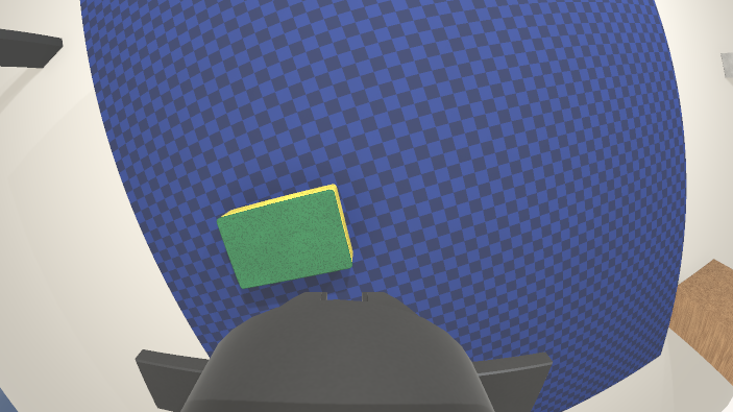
The distance separating the sponge at 287,238 from the fingertips is 122 millimeters.
For the jaws to point directly at the surface at 636,318, the camera frame direction is down.
The surface at 435,213 sits 159 millimeters from the gripper's fingertips.
Before approaching the surface at 204,212, the arm must first move 133 millimeters left and 4 millimeters up.
Measured sideways from the fingers, the position of the surface at 636,318 is 400 millimeters right.
Along the tool axis, the surface at 636,318 sits beyond the tool tip by 133 millimeters.
